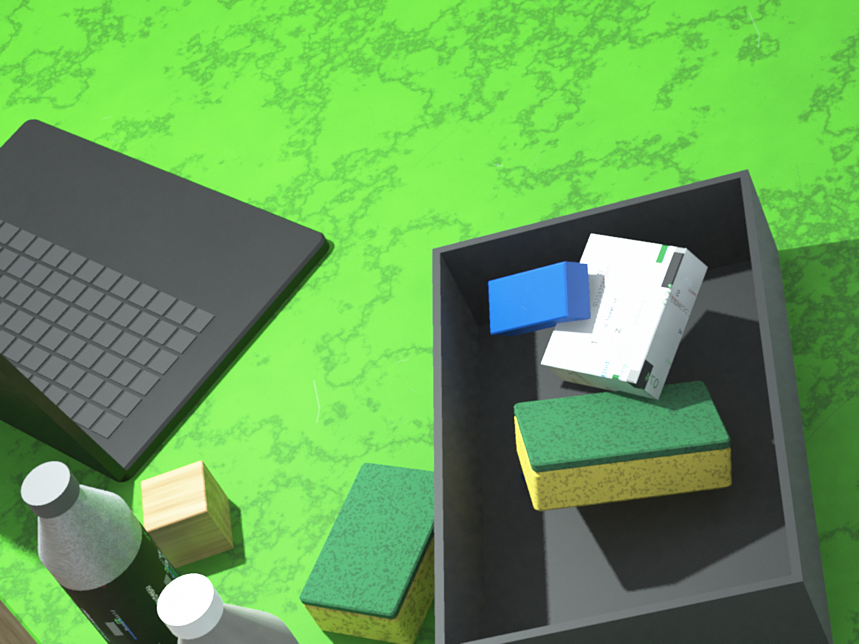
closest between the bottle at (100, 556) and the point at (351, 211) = bottle at (100, 556)
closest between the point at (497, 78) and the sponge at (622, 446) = sponge at (622, 446)
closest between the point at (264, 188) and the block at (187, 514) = block at (187, 514)
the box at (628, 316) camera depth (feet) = 5
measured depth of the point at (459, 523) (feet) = 5
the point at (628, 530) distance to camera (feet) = 5
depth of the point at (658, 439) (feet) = 4
